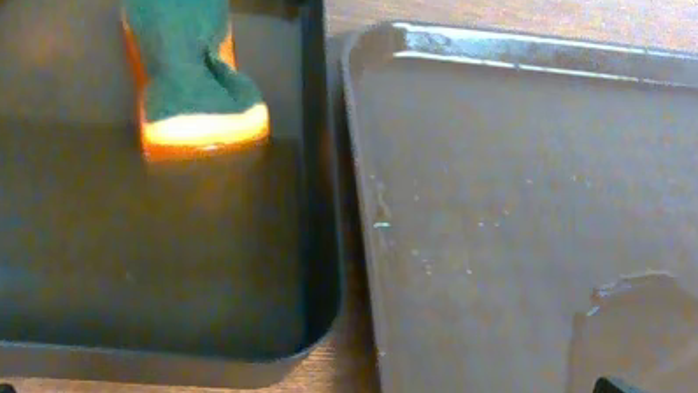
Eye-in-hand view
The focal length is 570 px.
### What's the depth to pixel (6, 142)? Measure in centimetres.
23.7 cm

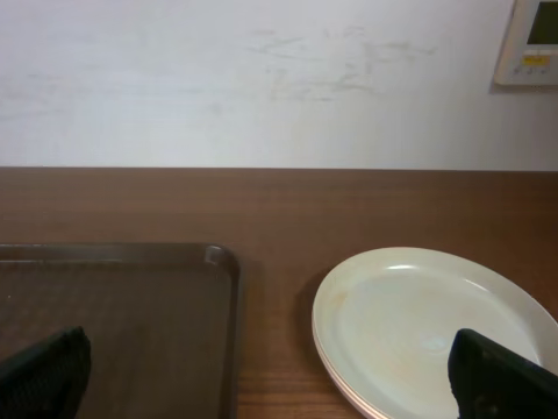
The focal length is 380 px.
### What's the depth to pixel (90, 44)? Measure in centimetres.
53.1 cm

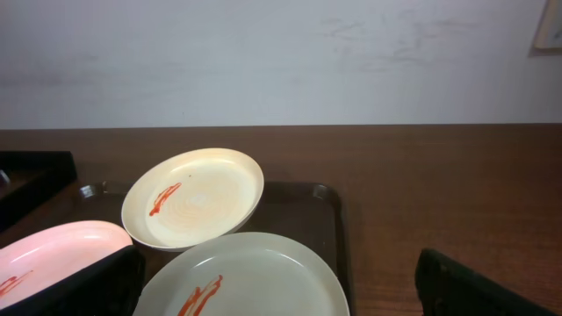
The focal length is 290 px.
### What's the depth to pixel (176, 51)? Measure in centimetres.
59.4 cm

